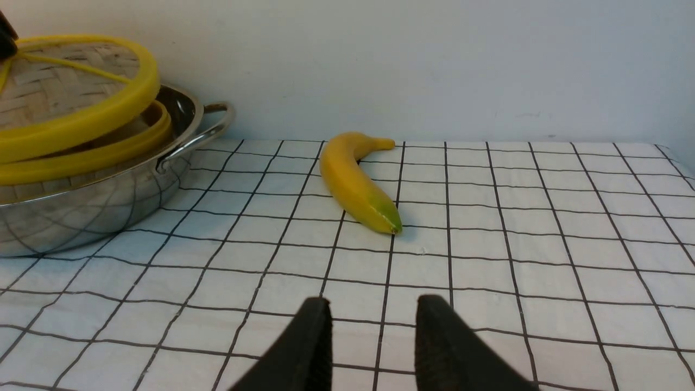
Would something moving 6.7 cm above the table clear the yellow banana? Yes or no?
Yes.
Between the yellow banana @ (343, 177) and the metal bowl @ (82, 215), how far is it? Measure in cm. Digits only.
21.8
